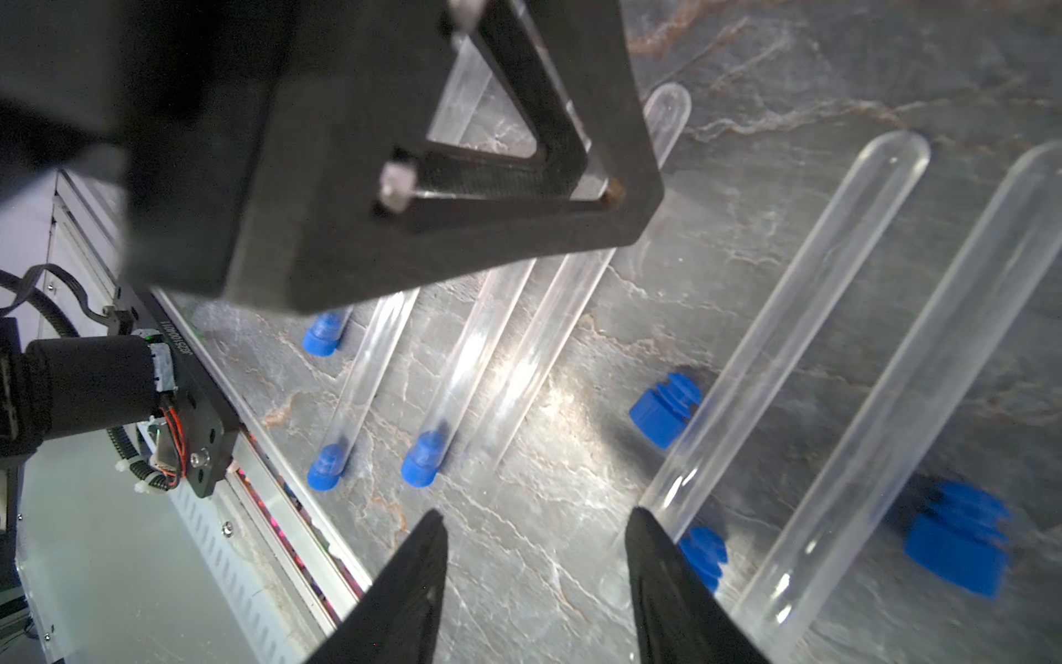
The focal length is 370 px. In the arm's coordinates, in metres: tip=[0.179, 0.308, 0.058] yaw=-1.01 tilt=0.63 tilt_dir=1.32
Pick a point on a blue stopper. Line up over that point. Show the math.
Blue stopper: pixel (701, 552)
Where the gripper would land: (594, 467)
Offset right in the image ≈ 0.037 m
Offset up in the image ≈ -0.017 m
Image right, in the arm's axes = (cos(yaw), sin(yaw)) = (cos(-1.01), sin(-1.01)) = (0.532, -0.847)
Image up, in the arm's axes = (-sin(yaw), cos(yaw)) = (0.847, 0.532)
Move = offset right * image right + offset up * image up = 0.037 * (0.532, -0.847) + (-0.017) * (0.847, 0.532) = (0.005, -0.040) m
Goal = tip + move = (0.179, 0.308) + (0.005, -0.040) = (0.184, 0.268) m
Distance to move = sqrt(0.005^2 + (-0.040)^2) = 0.040 m
Lined up to begin with (within 0.02 m)? 0.040 >= 0.02, so no
